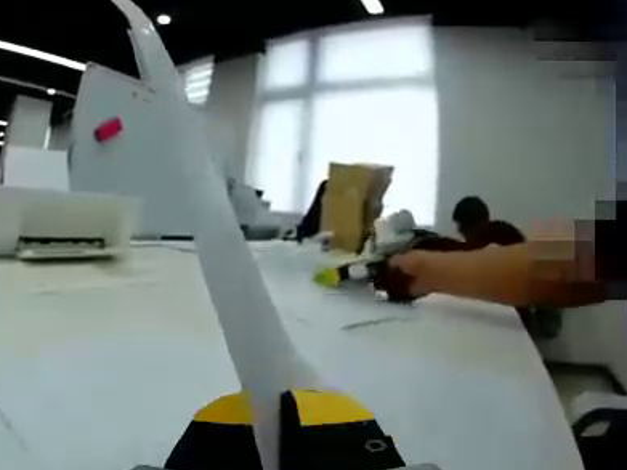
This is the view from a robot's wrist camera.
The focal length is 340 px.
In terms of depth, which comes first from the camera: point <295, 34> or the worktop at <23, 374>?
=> worktop at <23, 374>
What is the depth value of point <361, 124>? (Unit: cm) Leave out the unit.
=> 262
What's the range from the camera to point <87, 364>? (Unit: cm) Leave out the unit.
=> 21
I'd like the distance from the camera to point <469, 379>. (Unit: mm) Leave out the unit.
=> 277
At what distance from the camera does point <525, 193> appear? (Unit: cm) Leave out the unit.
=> 205
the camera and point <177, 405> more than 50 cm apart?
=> No.
